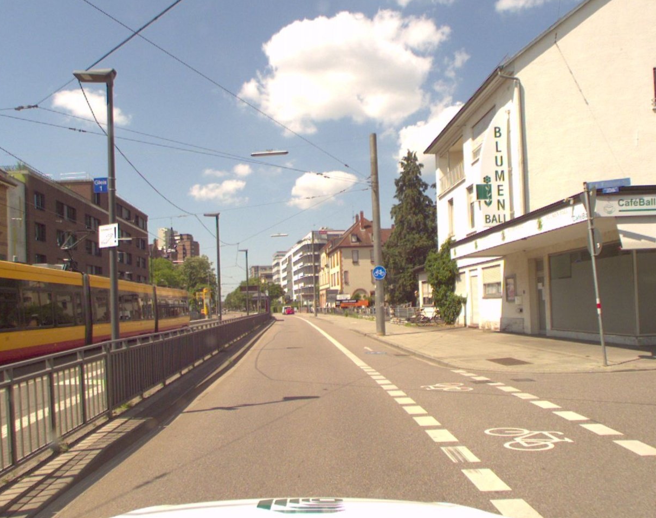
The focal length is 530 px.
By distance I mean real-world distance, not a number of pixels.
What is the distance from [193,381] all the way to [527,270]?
1410 centimetres

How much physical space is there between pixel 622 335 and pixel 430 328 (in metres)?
13.7

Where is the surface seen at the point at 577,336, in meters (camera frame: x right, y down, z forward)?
(7.50, 2.36, 16.47)

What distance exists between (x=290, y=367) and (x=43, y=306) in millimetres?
9989

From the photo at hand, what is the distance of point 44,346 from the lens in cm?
1704

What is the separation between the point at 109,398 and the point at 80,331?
1558 centimetres

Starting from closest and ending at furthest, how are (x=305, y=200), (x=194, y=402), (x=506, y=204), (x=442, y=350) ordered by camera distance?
(x=194, y=402)
(x=442, y=350)
(x=506, y=204)
(x=305, y=200)

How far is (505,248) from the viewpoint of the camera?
60.9 ft

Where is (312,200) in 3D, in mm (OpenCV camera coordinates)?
(-815, -2580, 24015)

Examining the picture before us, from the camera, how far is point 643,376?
31.9 feet

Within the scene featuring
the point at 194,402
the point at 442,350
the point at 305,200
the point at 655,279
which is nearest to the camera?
the point at 194,402

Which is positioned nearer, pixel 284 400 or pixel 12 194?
pixel 284 400

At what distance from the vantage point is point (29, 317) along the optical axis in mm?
20357

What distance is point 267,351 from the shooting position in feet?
59.0

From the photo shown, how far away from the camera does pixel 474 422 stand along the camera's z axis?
6.23 metres

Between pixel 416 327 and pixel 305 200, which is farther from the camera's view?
pixel 416 327

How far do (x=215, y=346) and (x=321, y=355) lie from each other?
3.28 metres

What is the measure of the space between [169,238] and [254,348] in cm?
3344

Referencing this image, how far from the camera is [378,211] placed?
80.4ft

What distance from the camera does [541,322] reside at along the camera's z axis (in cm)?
1937

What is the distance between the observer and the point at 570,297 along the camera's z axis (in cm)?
1688

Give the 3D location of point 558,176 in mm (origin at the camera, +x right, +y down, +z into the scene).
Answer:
(8313, -2895, 20151)

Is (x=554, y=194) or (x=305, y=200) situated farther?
(x=305, y=200)
